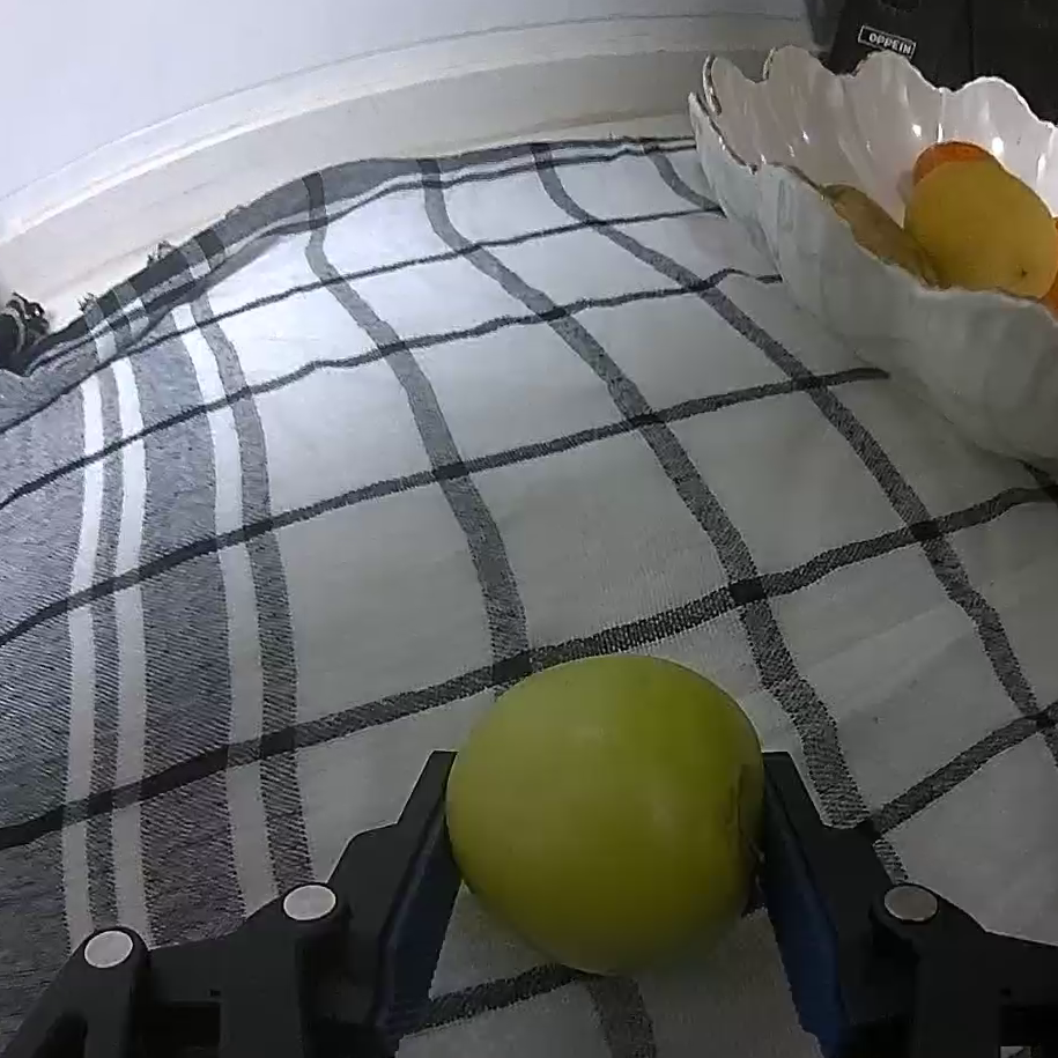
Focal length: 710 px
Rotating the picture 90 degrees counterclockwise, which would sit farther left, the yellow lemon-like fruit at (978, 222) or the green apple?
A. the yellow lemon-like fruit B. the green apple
A
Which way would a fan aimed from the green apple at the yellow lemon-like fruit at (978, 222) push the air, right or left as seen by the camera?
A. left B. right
B
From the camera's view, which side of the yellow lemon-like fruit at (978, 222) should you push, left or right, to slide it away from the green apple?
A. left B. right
A
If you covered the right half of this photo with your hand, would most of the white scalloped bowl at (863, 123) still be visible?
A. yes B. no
B
